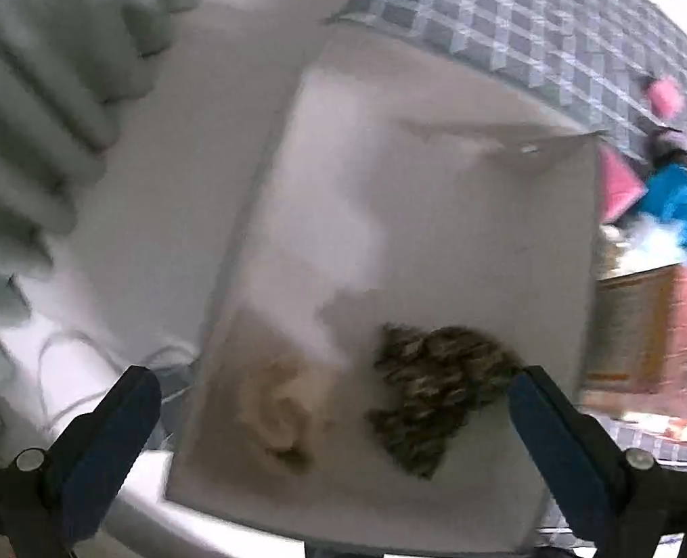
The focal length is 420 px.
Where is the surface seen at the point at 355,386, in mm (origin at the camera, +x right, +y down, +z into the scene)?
(8, 74, 280)

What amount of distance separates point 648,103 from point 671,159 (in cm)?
9.5

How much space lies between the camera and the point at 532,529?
0.635 feet

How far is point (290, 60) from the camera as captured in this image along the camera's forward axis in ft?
2.98

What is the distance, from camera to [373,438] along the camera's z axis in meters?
0.27

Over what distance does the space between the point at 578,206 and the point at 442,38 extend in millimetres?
207

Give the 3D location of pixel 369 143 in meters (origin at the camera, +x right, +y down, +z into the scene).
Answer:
(0.021, -0.104, 0.306)

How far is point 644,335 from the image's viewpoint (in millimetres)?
187

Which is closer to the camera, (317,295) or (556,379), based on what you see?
(556,379)

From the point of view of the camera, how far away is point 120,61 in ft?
2.25

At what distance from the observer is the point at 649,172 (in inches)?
14.30

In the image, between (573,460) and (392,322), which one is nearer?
(573,460)

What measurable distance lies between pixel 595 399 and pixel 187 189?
2.723 feet

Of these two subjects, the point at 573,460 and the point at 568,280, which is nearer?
the point at 573,460

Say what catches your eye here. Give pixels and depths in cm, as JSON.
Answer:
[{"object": "beige soft roll", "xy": [280, 412], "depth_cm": 20.6}, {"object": "white open box", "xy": [399, 210], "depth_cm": 30.3}, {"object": "blue cloth", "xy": [679, 210], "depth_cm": 29.5}]

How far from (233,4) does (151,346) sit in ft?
2.89

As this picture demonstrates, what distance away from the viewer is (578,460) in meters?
0.07

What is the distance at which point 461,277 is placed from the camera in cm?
30.5
